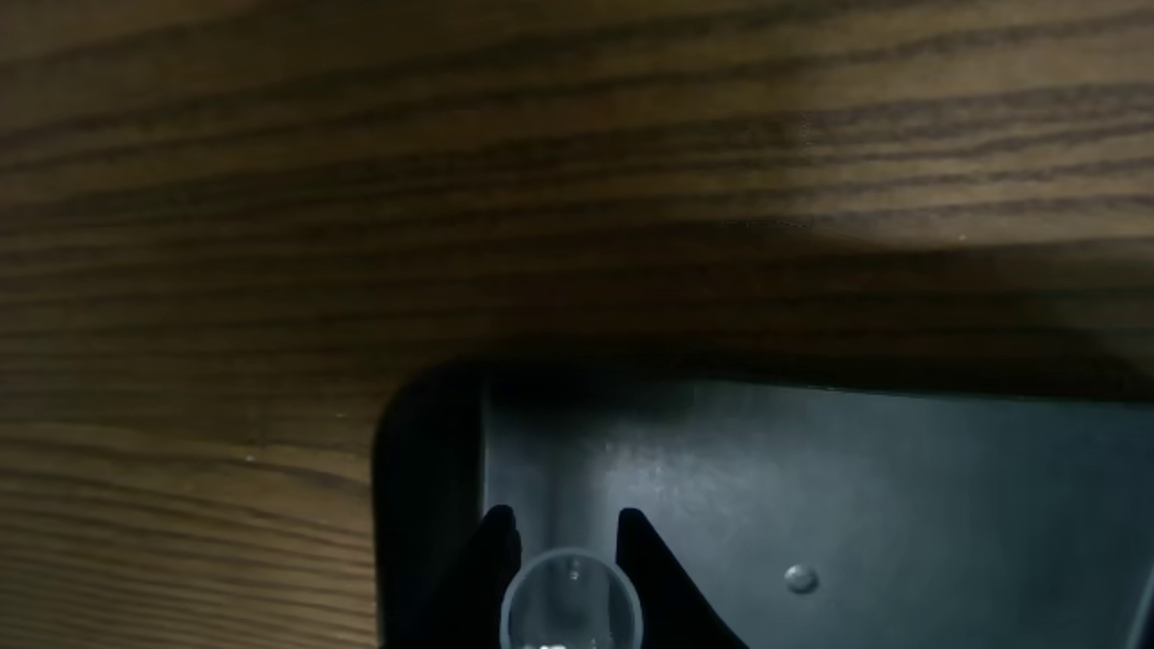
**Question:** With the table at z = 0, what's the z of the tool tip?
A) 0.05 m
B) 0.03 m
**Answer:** A)

